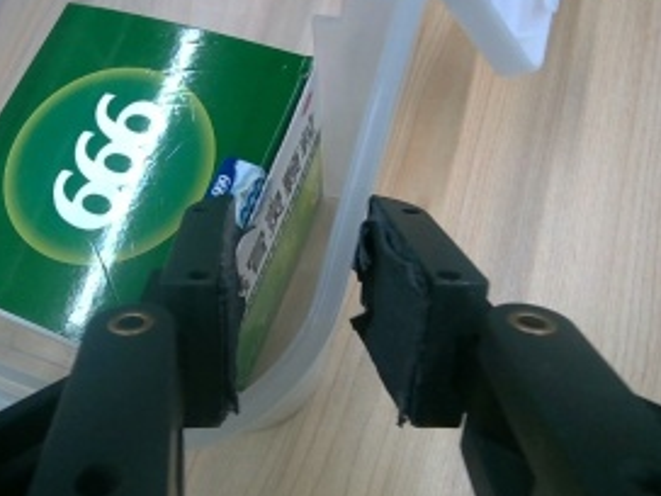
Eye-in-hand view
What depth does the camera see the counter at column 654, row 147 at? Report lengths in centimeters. 21.1 cm.
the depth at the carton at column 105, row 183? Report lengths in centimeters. 11.8 cm.
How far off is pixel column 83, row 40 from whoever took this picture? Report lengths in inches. 5.2 in.
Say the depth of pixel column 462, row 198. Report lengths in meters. 0.204 m.
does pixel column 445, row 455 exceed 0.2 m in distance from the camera Nope.
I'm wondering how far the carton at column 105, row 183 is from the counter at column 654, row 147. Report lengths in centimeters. 19.6 cm.
